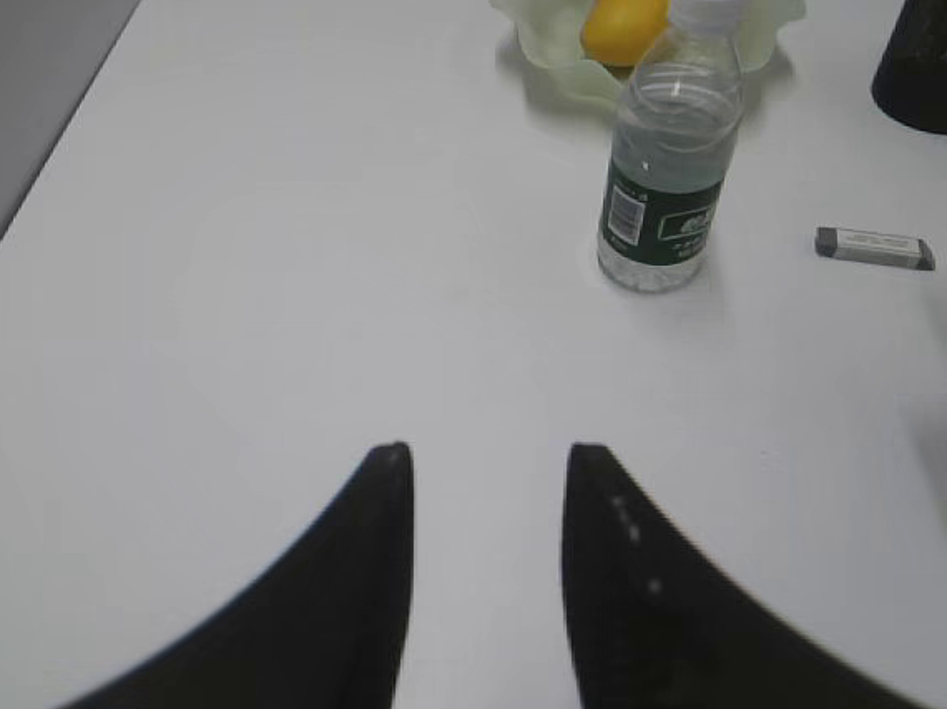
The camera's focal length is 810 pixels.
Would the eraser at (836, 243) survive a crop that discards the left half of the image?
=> yes
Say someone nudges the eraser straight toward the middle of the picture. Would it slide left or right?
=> left
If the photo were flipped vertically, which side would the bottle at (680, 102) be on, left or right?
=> right
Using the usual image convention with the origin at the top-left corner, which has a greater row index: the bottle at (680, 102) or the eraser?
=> the eraser
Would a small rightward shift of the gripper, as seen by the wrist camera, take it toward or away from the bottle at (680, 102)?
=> toward
